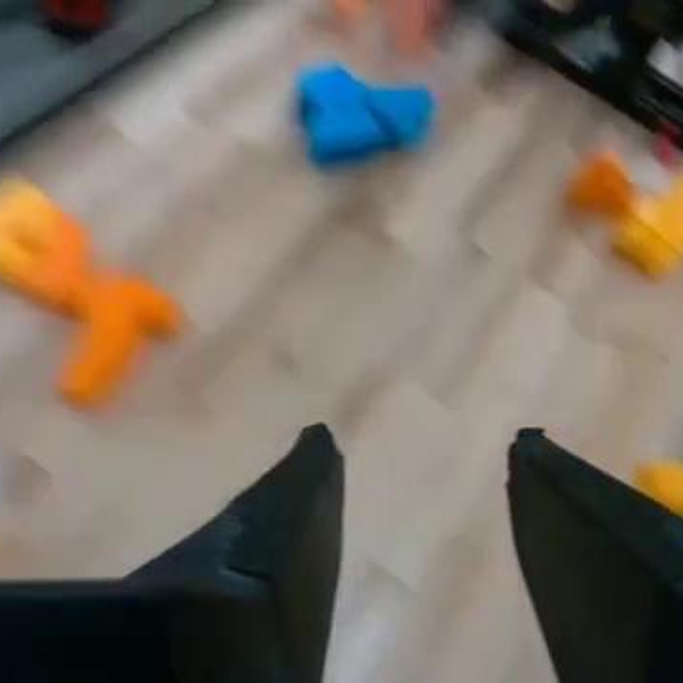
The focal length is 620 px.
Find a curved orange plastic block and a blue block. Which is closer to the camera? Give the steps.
Curved orange plastic block: at (128, 312), depth: about 42.8 cm
Blue block: at (401, 105), depth: about 57.4 cm
Comparison: 42.8 < 57.4
Closer to the camera: curved orange plastic block
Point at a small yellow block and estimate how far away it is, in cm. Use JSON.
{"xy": [666, 482], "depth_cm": 46.0}
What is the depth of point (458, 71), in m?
0.659
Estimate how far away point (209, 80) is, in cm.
57.9
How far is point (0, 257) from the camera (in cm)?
42.9
